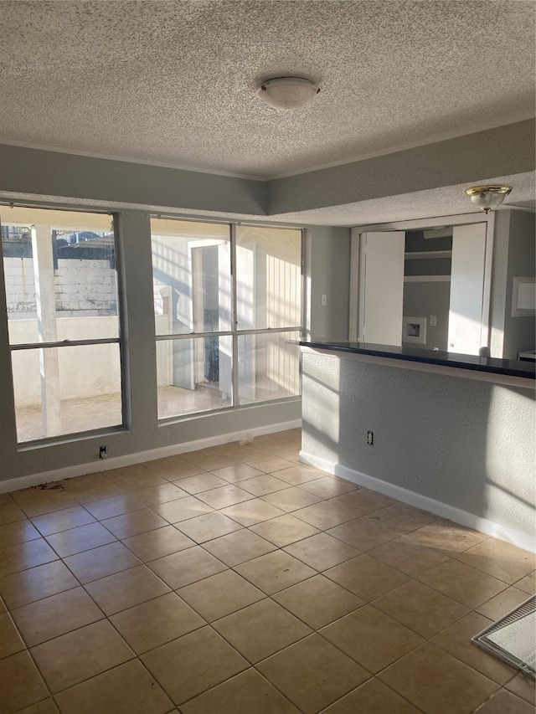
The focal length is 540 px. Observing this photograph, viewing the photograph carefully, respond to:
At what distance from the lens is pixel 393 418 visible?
3.68 meters

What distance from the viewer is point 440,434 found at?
3.39 m

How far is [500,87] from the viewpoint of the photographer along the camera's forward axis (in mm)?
2395

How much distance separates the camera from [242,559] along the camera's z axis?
2904 millimetres

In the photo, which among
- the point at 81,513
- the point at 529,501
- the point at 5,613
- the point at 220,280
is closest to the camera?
the point at 5,613

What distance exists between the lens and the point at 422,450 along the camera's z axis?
3.51 meters

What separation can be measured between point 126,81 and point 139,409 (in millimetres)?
2717

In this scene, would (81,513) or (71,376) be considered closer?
(81,513)

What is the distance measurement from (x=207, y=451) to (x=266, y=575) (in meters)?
2.14

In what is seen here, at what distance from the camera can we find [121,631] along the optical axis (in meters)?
2.31

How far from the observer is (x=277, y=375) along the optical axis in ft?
18.2

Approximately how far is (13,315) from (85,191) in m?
1.02

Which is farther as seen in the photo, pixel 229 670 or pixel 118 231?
pixel 118 231

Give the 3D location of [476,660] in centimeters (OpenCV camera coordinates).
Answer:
(83, 120, 213)

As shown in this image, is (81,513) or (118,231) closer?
(81,513)

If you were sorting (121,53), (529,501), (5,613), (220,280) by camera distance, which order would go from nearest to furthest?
(121,53) → (5,613) → (529,501) → (220,280)

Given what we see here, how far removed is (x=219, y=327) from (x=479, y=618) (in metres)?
3.30

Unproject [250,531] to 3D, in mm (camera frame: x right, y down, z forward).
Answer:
(-103, 1047, 3230)

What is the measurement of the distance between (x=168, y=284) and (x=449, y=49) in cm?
305

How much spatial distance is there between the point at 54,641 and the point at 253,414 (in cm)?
315

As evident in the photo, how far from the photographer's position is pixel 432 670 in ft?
6.80

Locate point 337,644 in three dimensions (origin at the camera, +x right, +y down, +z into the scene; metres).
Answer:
(0.29, 1.19, 2.22)

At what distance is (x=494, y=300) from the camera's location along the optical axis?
14.8ft
